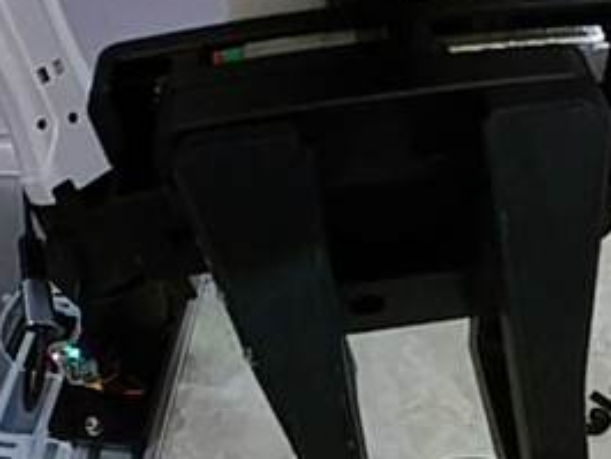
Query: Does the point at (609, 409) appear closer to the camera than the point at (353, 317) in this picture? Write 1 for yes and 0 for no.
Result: 0
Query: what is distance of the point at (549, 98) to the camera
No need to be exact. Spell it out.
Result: Eleven centimetres
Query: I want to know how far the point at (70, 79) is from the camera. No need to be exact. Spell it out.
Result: Forty-three centimetres
